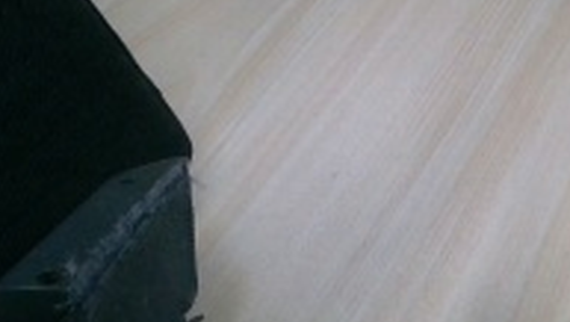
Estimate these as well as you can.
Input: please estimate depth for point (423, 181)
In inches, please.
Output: 7.6 in.
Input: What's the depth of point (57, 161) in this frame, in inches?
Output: 5.4 in.
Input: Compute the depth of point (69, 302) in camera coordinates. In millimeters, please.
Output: 67 mm.
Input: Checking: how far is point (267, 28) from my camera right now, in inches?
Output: 9.6 in.
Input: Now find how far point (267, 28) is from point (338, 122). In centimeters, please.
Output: 5.5 cm.
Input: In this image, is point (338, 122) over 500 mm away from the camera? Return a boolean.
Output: False
